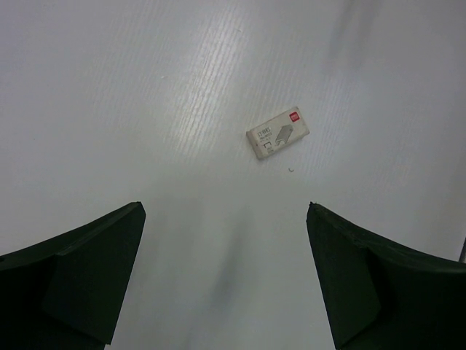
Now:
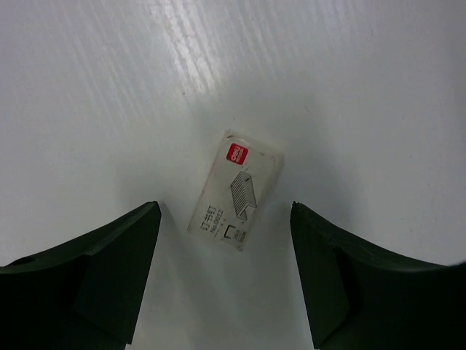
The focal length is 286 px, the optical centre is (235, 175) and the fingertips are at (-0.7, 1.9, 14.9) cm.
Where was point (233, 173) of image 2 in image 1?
[284, 123]
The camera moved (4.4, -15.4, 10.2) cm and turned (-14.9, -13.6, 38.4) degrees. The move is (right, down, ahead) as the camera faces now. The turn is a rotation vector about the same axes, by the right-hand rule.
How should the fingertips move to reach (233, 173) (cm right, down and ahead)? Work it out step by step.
In image 1: (284, 123)
Lens distortion: small
With the camera's turn undone = (284, 123) rotated by (14.9, 13.6, -38.4) degrees = (284, -7)
Shift in y = -7 - 173 = -180 px
Pixels from centre = -7 - 175 = -182 px
Depth = (focal length * move down - pixels from centre * move ahead) / shift = (286 * (-15.4) - (-182) * 10.2) / (-180) = (-4404.4 - (-1856.4)) / (-180) = -2548 / (-180) = 14.2 cm
Right of the camera = (x - centre x) * depth / focal length = (233 - 235) * 14.2 / 286 = -0.1 cm
Down from the camera = (y - centre y) * depth / focal length = (173 - 175) * 14.2 / 286 = -0.1 cm
From the fingertips = (right, down, depth) - fingertips = (-0.1, -0.1, 14.2) - (-0.7, 1.9, 14.9) = (0.6, -2.0, -0.7) cm
If I closed now, would that point be between the fingertips? no
